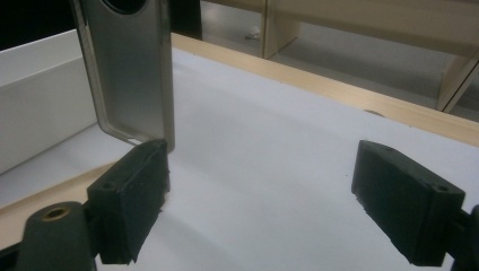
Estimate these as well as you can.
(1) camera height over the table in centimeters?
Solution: 22.2
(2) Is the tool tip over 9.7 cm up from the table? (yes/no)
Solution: Yes
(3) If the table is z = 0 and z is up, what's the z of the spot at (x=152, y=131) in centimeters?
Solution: 8.8
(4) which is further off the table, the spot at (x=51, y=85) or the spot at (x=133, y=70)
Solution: spot at (x=133, y=70)
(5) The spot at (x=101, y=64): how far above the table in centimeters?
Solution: 13.4
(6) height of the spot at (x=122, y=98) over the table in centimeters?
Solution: 10.9
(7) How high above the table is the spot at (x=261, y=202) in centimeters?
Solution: 0.0
